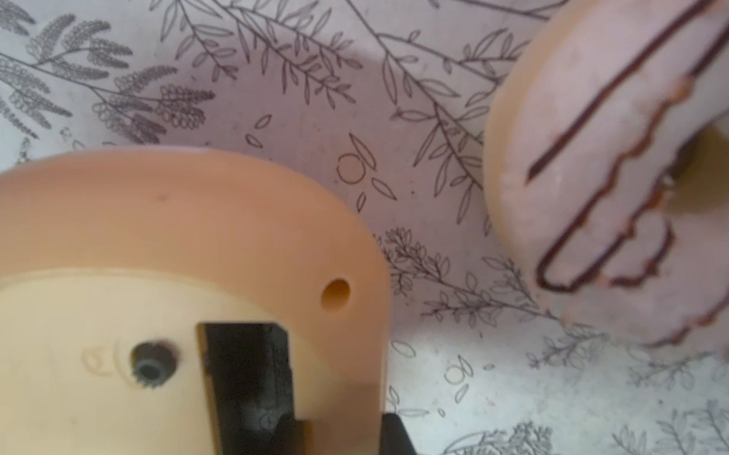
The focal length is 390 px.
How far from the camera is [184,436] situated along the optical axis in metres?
0.08

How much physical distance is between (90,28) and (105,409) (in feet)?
0.28

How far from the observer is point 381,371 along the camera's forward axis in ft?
0.26

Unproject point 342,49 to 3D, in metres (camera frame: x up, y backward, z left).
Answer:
(0.038, -0.090, 0.005)

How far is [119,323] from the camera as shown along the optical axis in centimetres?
6.7

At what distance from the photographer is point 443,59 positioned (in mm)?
89

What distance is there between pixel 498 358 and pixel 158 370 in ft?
0.29

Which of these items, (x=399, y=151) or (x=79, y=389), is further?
(x=399, y=151)

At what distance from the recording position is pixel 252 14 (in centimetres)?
8.9

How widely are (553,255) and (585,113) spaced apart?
2.3 cm

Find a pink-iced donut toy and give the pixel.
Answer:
(697, 146)

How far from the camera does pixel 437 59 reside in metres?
0.09

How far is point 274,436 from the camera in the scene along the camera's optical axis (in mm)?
85

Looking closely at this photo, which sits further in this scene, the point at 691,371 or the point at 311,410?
the point at 691,371

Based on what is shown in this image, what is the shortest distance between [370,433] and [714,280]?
0.221 ft

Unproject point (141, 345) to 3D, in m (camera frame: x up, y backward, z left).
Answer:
(-0.020, -0.069, 0.040)

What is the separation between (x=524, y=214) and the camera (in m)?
0.07

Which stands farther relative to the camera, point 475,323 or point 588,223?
point 475,323
